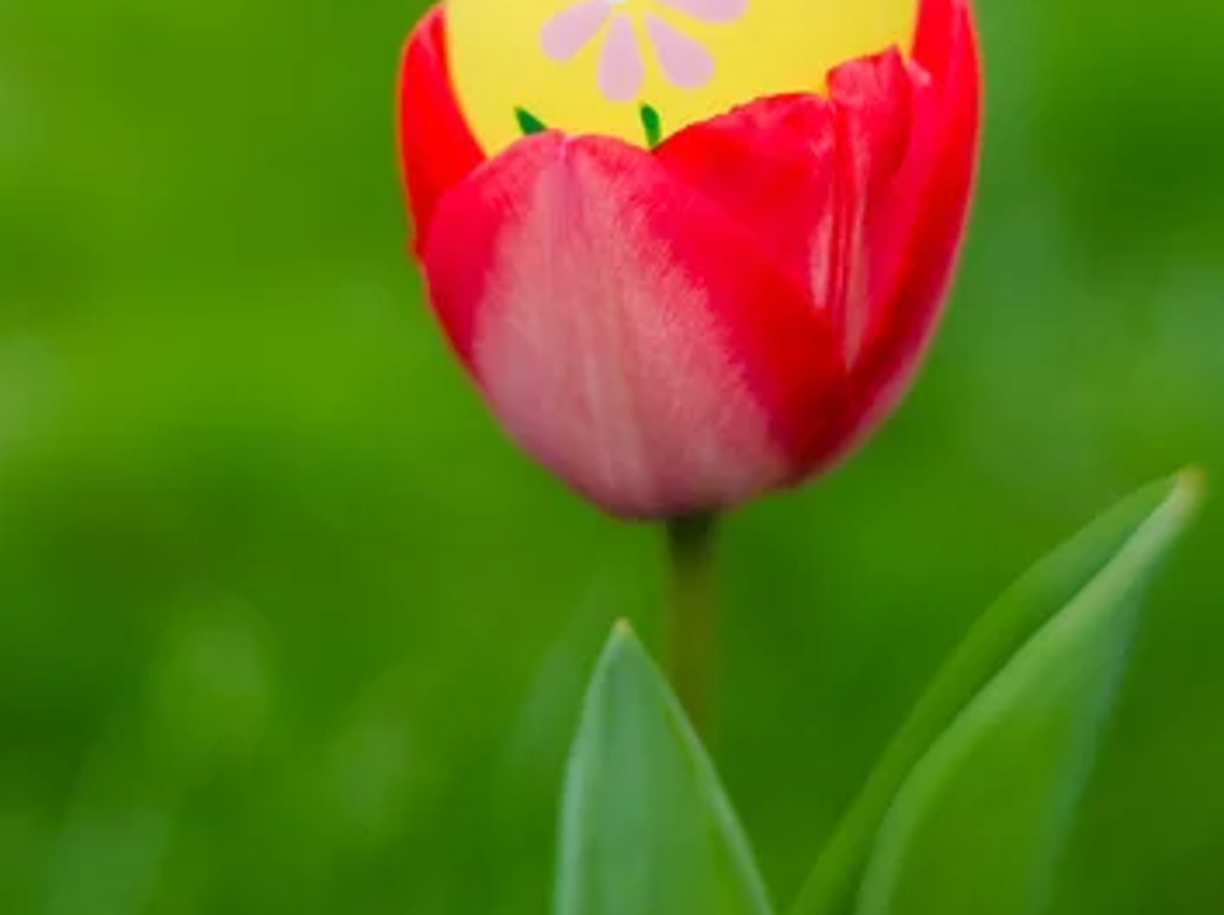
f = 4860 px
Question: How much is the distance from the red tulip at pixel (705,268) to the red petal at pixel (927,192)? (Unit: centimetres) Return JSON.
Answer: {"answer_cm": 2.9}

Question: At what distance from the camera does the red petal at pixel (927,192) appear? (Unit: centimetres) Return JSON.
Answer: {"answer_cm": 44.4}

Question: What is the Euclidean distance between the green leaf at pixel (1003,781) and the point at (566,244)? (Unit: centimetres) Return JSON.
Answer: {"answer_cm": 6.1}

Question: Range to the green leaf at pixel (1003,781)? (Unit: centimetres) Return JSON.
Answer: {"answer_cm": 42.6}

Question: Estimate how far the point at (761,91) lies from the point at (768,29) in the physical scene. (Unit: centimetres) Return JSON.
Answer: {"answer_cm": 0.6}

